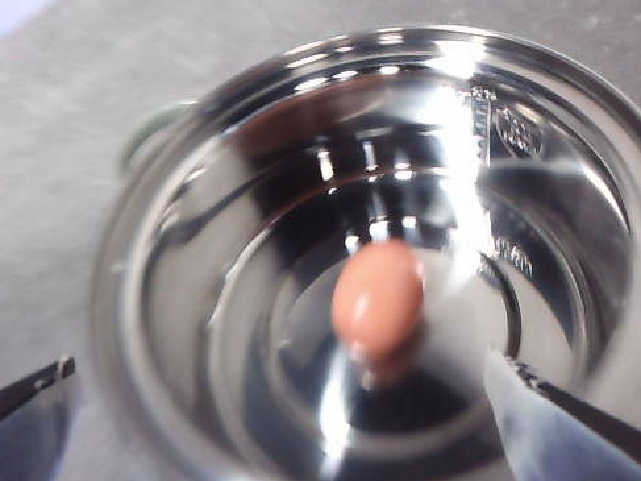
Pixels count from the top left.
Q: How wide do my fingers need to spread to hold the brown egg near (377, 299)? Use mm. Format: JSON
A: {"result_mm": 42}
Q: What's the depth of the brown egg near (377, 299) in this frame? Use mm. Format: JSON
A: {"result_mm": 275}
